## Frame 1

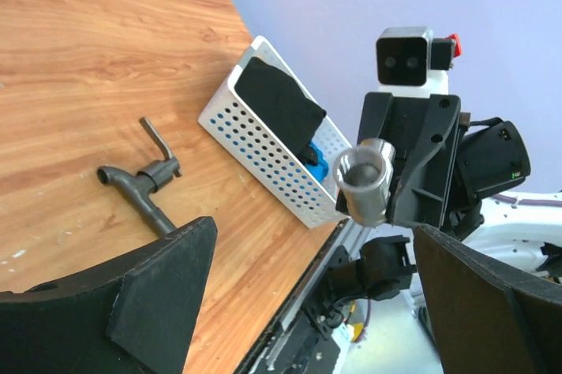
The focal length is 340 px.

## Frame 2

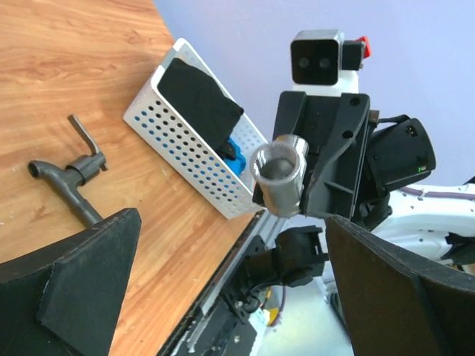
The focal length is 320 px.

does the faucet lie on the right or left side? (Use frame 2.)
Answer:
left
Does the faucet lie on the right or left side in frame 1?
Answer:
left
